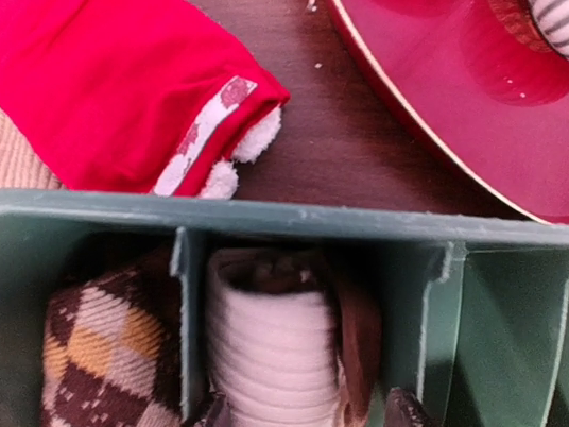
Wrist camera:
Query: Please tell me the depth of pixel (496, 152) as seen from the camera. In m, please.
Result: 0.165 meters
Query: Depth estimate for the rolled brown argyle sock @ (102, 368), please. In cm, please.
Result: 9.0 centimeters
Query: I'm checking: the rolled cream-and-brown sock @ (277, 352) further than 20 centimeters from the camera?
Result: no
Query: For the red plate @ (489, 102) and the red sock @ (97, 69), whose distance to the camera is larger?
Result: the red plate
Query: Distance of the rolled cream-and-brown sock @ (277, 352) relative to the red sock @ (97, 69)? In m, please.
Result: 0.123 meters
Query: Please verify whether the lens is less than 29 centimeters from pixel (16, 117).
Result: yes
